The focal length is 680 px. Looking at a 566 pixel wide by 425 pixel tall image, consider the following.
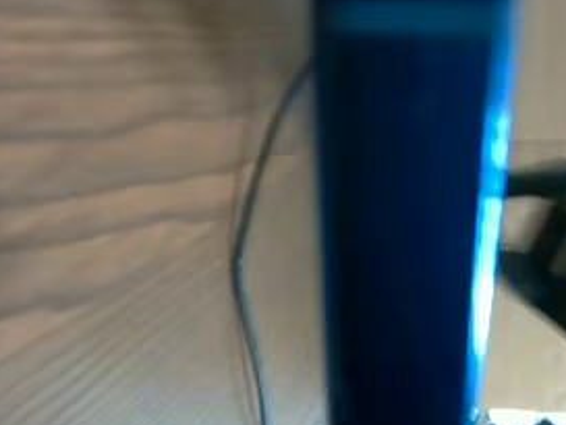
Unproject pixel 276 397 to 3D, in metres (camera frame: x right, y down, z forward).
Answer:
(-0.003, 0.108, 0.398)

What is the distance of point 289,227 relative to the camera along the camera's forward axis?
0.42 meters

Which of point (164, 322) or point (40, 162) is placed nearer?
point (40, 162)

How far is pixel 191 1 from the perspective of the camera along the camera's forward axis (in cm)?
30.5

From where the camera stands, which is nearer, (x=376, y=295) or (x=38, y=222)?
(x=376, y=295)

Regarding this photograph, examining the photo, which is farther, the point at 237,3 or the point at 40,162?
the point at 237,3

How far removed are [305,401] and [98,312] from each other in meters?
0.24

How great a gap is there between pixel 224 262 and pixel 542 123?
65.2 cm

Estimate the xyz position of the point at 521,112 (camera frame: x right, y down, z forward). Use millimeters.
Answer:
(316, -133, 859)

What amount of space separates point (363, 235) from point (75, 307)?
0.629ft

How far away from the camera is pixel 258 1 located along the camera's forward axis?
37.9 centimetres

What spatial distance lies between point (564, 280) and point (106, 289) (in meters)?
0.18

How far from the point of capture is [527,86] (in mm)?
849

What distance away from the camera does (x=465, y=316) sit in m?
0.05

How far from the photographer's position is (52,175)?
21.8 centimetres

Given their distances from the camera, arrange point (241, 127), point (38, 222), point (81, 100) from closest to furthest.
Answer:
point (38, 222)
point (81, 100)
point (241, 127)

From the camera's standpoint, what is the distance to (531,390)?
3.164 ft

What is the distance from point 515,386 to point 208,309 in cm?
79.1

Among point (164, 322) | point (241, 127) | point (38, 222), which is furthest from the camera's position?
point (241, 127)

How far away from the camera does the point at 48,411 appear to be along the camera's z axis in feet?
0.70

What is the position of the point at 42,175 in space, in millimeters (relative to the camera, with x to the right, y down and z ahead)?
(-70, -11, 214)

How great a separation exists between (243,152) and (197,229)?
6.5cm

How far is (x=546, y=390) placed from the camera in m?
0.95
